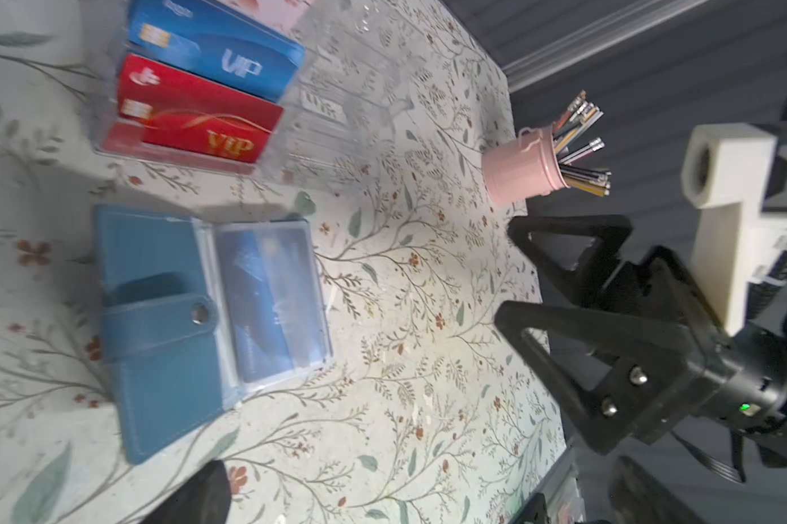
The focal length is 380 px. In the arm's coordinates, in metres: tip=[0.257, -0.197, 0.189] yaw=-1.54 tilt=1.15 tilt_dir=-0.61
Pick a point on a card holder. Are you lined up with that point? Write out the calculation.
Card holder: pixel (154, 327)
Spot straight below the gripper: (164, 453)
Offset right in the picture ~ -0.022 m
Offset up in the picture ~ 0.048 m
Picture right, in the arm's axes = (cos(yaw), sin(yaw)) = (cos(-1.54), sin(-1.54)) = (0.031, -1.000)
Picture up, in the arm's axes = (-sin(yaw), cos(yaw)) = (1.000, 0.031)
Move = offset right * picture right + offset up * picture up = -0.022 * (0.031, -1.000) + 0.048 * (1.000, 0.031) = (0.047, 0.023) m
Goal = tip + move = (0.257, -0.197) + (0.047, 0.023) = (0.304, -0.174) m
Length of the move = sqrt(0.047**2 + 0.023**2) = 0.052 m
Lined up (within 0.02 m)? 0.052 >= 0.02, so no
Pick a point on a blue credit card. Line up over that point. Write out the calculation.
Blue credit card: pixel (263, 303)
Spot straight below the gripper: (164, 453)
Offset right in the picture ~ 0.045 m
Offset up in the picture ~ 0.076 m
Picture right, in the arm's axes = (cos(yaw), sin(yaw)) = (cos(-1.54), sin(-1.54)) = (0.031, -1.000)
Picture up, in the arm's axes = (-sin(yaw), cos(yaw)) = (1.000, 0.031)
Move = offset right * picture right + offset up * picture up = 0.045 * (0.031, -1.000) + 0.076 * (1.000, 0.031) = (0.077, -0.043) m
Goal = tip + move = (0.257, -0.197) + (0.077, -0.043) = (0.334, -0.240) m
Length of the move = sqrt(0.077**2 + (-0.043)**2) = 0.088 m
Lined up to begin with (within 0.02 m)? 0.088 >= 0.02, so no
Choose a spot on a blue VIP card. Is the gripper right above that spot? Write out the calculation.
Blue VIP card: pixel (214, 39)
Spot straight below the gripper: (164, 453)
Offset right in the picture ~ -0.026 m (measured in the arm's xy plane; from this camera angle, the point appears right of the landing spot)
Offset up in the picture ~ 0.189 m
Picture right, in the arm's axes = (cos(yaw), sin(yaw)) = (cos(-1.54), sin(-1.54)) = (0.031, -1.000)
Picture up, in the arm's axes = (-sin(yaw), cos(yaw)) = (1.000, 0.031)
Move = offset right * picture right + offset up * picture up = -0.026 * (0.031, -1.000) + 0.189 * (1.000, 0.031) = (0.188, 0.032) m
Goal = tip + move = (0.257, -0.197) + (0.188, 0.032) = (0.445, -0.165) m
Length of the move = sqrt(0.188**2 + 0.032**2) = 0.191 m
Lined up (within 0.02 m)? 0.191 >= 0.02, so no
